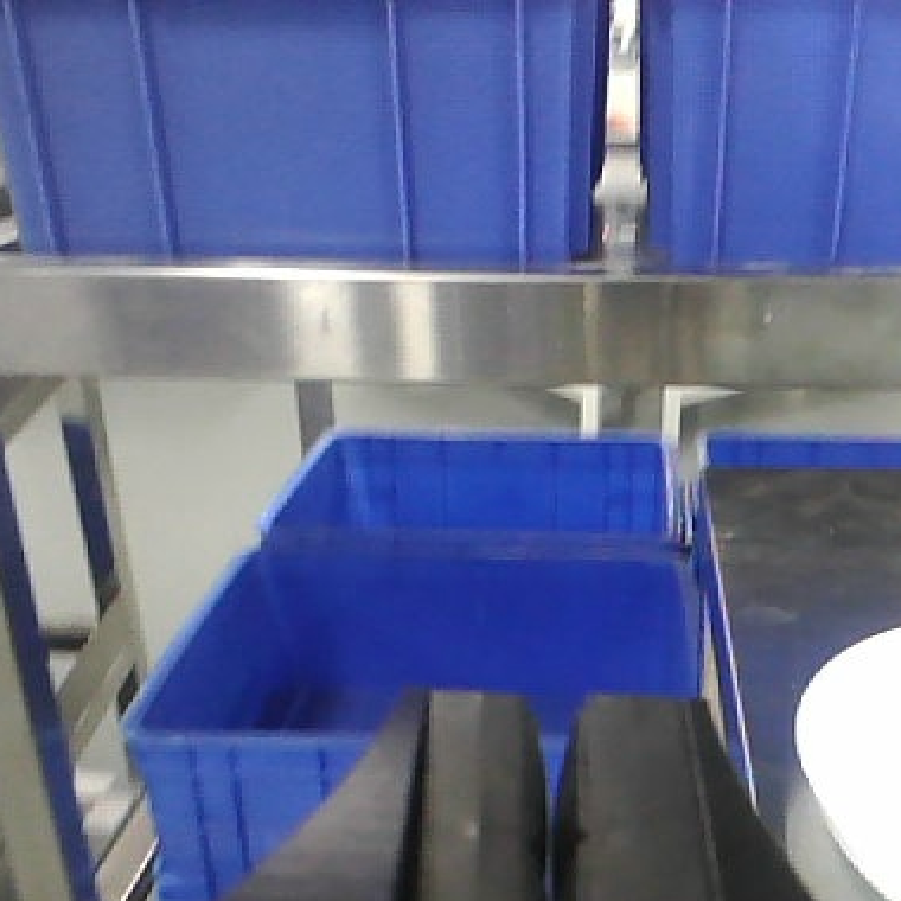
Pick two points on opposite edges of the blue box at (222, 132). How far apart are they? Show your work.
Physical span ~ 32.7 cm
Edges: (1, 132), (596, 132)
Apparent span = 596 - 1 = 595 px
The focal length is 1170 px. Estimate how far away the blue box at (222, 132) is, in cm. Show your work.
Distance = focal length * physical span / apparent span = 1170 * 32.7 / 595 = 64.3 cm
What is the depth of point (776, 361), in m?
0.612
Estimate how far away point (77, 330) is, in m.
0.628
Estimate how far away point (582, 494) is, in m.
1.335
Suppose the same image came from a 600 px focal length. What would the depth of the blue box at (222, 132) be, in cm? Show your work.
Distance = focal length * physical span / apparent span = 600 * 32.7 / 595 = 33.0 cm
